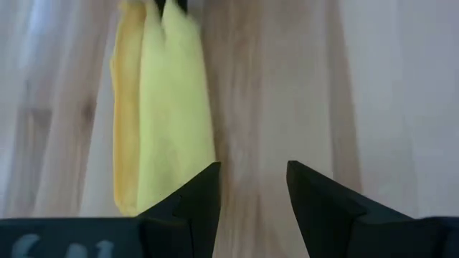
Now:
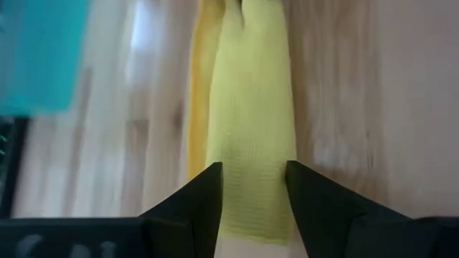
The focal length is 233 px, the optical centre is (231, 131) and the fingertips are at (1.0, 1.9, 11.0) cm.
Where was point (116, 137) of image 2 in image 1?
[7, 122]
